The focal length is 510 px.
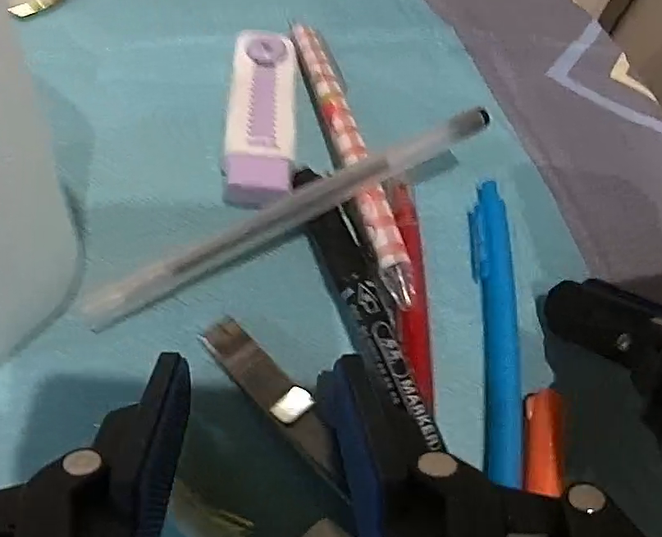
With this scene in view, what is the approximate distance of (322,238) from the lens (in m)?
0.15

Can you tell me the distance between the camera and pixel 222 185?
0.16 metres

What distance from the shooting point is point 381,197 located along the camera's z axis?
0.16 m

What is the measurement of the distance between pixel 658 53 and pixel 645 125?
61.8 centimetres

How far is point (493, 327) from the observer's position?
5.89 inches

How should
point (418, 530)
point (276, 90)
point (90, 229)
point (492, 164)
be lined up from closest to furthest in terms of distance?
point (418, 530) → point (90, 229) → point (276, 90) → point (492, 164)

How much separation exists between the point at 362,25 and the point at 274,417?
183 millimetres

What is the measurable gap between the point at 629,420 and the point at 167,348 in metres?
0.16

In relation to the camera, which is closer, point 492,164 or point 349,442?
point 349,442

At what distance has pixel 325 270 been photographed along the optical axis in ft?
0.51

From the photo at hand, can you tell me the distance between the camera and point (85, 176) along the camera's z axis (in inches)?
5.86

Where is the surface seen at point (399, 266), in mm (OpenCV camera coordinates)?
(20, -1, 147)

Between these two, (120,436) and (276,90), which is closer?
(120,436)

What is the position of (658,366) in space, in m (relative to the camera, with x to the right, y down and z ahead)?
(0.067, 0.020, 0.086)

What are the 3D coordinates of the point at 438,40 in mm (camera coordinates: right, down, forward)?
(56, -111, 228)

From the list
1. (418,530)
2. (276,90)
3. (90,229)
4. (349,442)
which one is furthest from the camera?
(276,90)

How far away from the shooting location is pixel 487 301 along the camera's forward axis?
0.15 meters

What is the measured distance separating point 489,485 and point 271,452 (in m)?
0.07

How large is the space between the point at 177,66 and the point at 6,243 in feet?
0.39

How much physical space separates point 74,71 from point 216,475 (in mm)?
157

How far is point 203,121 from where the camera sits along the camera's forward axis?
0.17m

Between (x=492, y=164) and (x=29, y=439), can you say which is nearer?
(x=29, y=439)

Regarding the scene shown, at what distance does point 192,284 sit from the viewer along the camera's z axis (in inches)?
5.59
